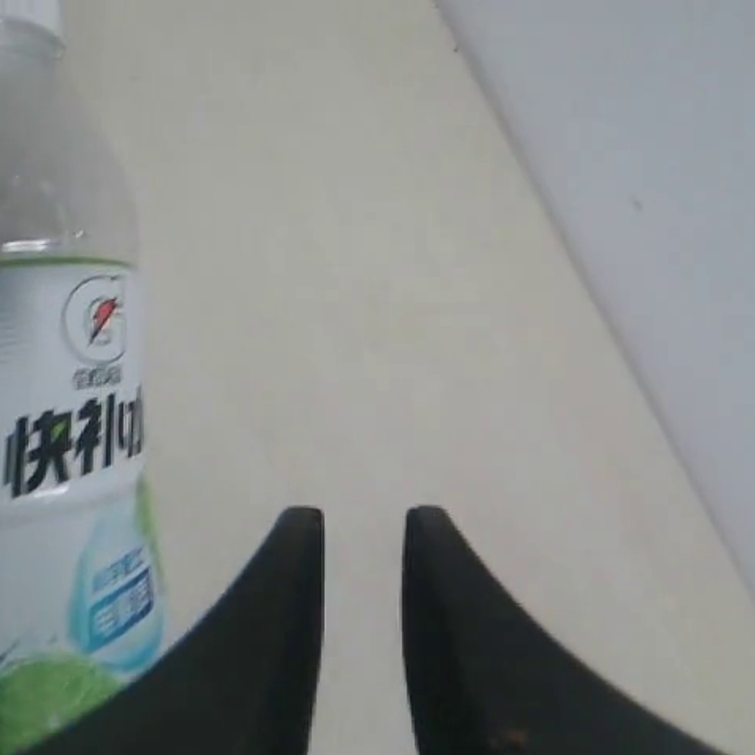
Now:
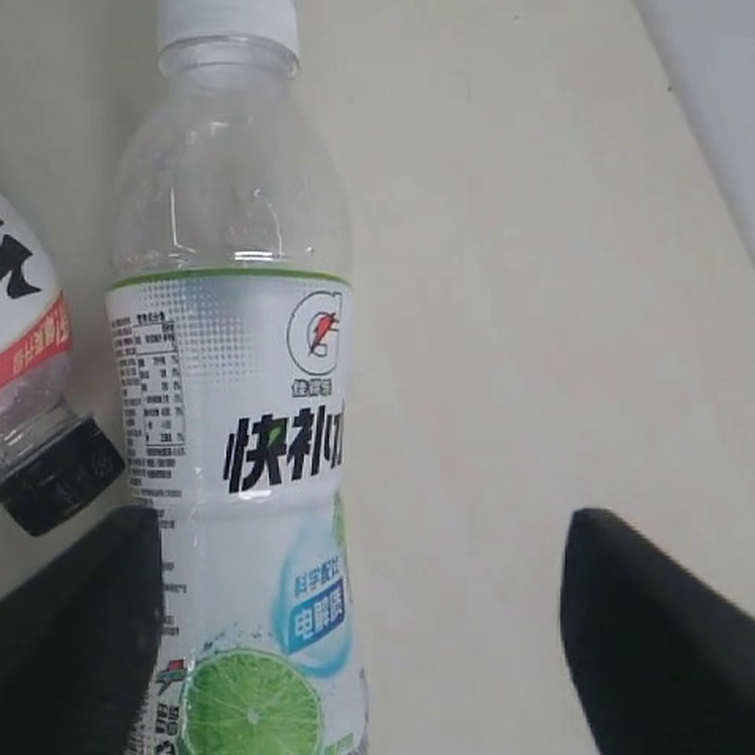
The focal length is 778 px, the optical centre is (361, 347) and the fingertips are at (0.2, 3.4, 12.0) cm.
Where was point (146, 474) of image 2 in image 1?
out of view
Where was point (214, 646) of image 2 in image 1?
[7, 658]
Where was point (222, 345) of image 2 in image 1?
out of view
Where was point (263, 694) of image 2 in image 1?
[63, 698]
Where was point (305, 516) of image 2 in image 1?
[101, 510]
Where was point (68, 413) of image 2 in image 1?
out of view
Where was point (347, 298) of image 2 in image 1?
[131, 281]
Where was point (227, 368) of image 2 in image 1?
out of view
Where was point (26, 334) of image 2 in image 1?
out of view
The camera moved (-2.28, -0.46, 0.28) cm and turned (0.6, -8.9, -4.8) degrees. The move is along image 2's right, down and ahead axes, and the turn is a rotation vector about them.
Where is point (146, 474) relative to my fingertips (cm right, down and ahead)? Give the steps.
Match in image 1: out of view, so can't triangulate
Estimated depth: about 20.0 cm
Right of the camera = (x - centre x) * depth / focal length = (146 - 361) * 20.0 / 778 = -5.5 cm
Down from the camera = (y - centre y) * depth / focal length = (474 - 347) * 20.0 / 778 = 3.3 cm
From the fingertips = (right, down, depth) - fingertips = (-5.5, 3.3, 20.0) - (0.2, 3.4, 12.0) = (-5.7, -0.1, 8.0) cm
Between the fingers? no
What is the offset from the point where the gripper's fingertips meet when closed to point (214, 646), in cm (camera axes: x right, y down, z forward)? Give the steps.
Match in image 1: (7, 658)
Lens distortion: small
Corrected for the turn = (7, 658) rotated by (-0.6, 8.9, 4.8) degrees = (120, 625)
Parallax in x = 120 - 214 = -94 px
Pixels from centre = 120 - 361 = -241 px
Depth = (focal length * move right - pixels from centre * move ahead) / parallax = (778 * (-2.28) - (-241) * 0.28) / (-94) = (-1773.84 - (-67.48)) / (-94) = -1706.36 / (-94) = 18.2 cm
Right of the camera = (x - centre x) * depth / focal length = (214 - 361) * 18.2 / 778 = -3.4 cm
Down from the camera = (y - centre y) * depth / focal length = (646 - 347) * 18.2 / 778 = 7.0 cm
From the fingertips = (right, down, depth) - fingertips = (-3.4, 7.0, 18.2) - (0.2, 3.4, 12.0) = (-3.6, 3.6, 6.2) cm
Between the fingers? no
